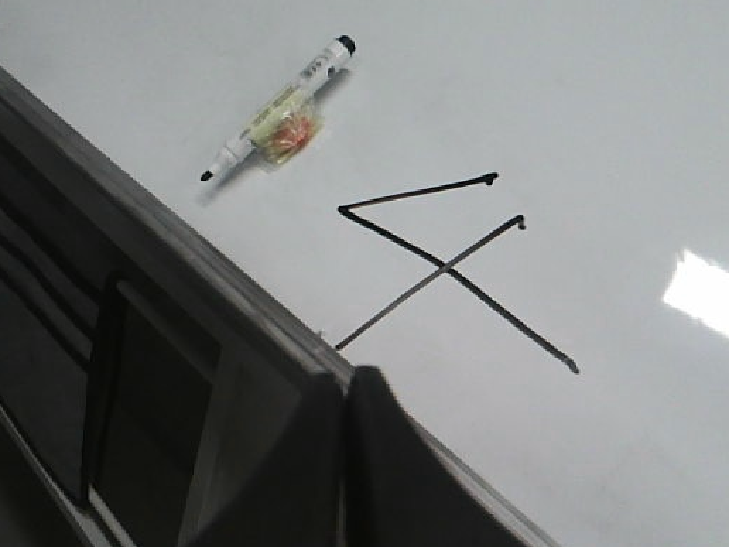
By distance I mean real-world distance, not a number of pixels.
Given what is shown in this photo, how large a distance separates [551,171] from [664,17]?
0.122 meters

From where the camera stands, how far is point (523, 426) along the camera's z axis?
325 millimetres

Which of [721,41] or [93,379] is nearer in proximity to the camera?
[721,41]

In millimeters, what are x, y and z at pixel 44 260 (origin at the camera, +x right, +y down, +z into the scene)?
(-296, -12, 640)

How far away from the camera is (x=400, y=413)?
9.8 cm

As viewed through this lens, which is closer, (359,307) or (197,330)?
(359,307)

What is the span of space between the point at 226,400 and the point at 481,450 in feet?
0.763

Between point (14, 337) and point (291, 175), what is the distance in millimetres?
462

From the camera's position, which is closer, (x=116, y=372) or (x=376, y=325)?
(x=376, y=325)

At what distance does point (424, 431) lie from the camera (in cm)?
33.4

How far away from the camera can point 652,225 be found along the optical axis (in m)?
0.351

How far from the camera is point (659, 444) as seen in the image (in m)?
0.307

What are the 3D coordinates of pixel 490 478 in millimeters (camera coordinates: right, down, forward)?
(57, 92, 319)

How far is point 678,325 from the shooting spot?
1.070ft

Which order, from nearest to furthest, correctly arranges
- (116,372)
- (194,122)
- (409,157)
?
(409,157) → (194,122) → (116,372)

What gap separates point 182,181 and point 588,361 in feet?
0.896

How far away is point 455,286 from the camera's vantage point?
0.364 meters

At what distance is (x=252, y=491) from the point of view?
0.258 ft

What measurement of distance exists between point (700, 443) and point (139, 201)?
343mm

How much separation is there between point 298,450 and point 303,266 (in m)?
0.310

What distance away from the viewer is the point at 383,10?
1.536 feet

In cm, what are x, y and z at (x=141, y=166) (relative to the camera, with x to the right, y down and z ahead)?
(-15.1, -7.3, 46.5)

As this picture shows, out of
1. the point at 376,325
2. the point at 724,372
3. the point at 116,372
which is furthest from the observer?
the point at 116,372
